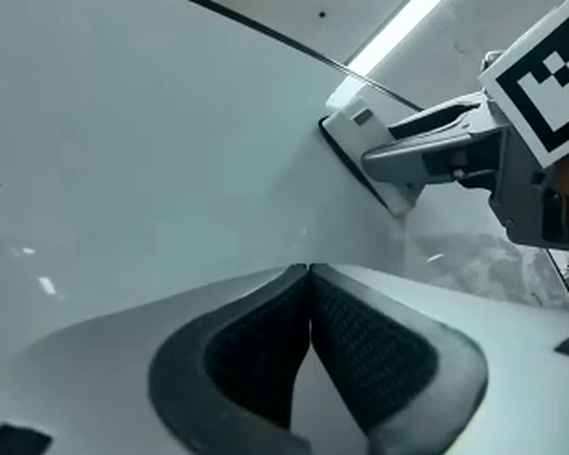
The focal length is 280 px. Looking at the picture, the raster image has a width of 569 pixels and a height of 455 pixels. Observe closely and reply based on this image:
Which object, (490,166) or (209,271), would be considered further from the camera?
(490,166)

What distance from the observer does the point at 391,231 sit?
0.789 ft

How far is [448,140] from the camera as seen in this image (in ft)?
0.55

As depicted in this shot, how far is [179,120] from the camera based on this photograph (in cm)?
15.7

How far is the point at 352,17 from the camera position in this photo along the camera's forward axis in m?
1.98

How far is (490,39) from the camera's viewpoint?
248.0 centimetres

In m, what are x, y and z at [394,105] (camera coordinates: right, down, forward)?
(0.186, -0.194, 0.408)

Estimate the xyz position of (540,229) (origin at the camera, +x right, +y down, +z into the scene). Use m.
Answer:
(0.185, 0.015, 0.165)

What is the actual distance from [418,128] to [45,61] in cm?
30.9

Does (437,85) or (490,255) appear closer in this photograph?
(490,255)

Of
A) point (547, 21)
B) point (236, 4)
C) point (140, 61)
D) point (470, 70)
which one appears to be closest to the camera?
point (547, 21)

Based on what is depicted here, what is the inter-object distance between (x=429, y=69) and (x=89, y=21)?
3.79 metres

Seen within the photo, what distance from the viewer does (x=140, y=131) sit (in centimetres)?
13.9

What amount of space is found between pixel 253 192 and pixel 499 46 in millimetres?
4479

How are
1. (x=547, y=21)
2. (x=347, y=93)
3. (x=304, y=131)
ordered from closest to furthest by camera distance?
1. (x=547, y=21)
2. (x=304, y=131)
3. (x=347, y=93)

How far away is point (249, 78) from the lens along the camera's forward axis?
0.22 metres

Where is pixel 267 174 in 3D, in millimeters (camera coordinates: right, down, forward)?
(-11, -35, 185)

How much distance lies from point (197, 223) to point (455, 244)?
291mm

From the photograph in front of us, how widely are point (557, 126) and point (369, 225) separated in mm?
150

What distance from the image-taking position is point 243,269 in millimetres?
147

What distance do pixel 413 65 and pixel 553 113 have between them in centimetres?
347.5

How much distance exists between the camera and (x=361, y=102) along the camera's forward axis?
23.1 cm

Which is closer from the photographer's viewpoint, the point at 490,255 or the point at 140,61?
the point at 140,61
